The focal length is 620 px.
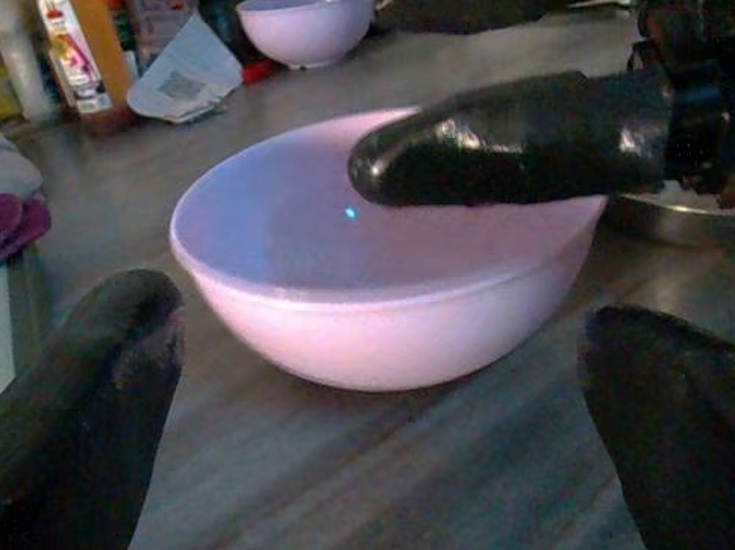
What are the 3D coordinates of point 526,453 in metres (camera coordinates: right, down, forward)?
(0.046, 0.052, 0.179)

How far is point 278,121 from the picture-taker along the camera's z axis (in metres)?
0.476

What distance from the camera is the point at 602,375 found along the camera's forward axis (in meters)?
0.098

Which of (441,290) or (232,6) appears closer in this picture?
(441,290)

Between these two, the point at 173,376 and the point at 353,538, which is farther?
the point at 353,538

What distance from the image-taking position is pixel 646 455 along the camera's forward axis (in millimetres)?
83

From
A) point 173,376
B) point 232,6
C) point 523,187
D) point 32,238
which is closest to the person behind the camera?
point 173,376

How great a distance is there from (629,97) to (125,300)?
9.0 cm

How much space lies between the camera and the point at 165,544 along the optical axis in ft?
0.550

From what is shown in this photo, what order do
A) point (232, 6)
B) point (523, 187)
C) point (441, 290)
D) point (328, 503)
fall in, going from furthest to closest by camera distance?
point (232, 6) > point (328, 503) > point (441, 290) > point (523, 187)

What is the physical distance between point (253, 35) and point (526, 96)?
51.8cm

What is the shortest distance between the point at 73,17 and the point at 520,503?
476mm

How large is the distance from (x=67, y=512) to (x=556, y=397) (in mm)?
162

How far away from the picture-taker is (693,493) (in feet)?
0.242

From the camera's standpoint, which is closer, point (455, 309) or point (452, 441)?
point (455, 309)

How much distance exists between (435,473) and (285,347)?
5.7cm

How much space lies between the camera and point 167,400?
92 mm

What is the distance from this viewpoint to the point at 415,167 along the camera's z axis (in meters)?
0.117

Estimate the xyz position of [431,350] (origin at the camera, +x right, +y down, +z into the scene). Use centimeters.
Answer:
(1.6, 2.0, 16.1)

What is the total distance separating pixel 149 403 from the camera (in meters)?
0.082

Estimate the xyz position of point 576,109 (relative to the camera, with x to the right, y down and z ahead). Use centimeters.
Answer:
(3.7, -2.9, 11.0)

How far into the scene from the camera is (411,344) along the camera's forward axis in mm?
157

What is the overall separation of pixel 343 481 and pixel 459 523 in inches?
1.41
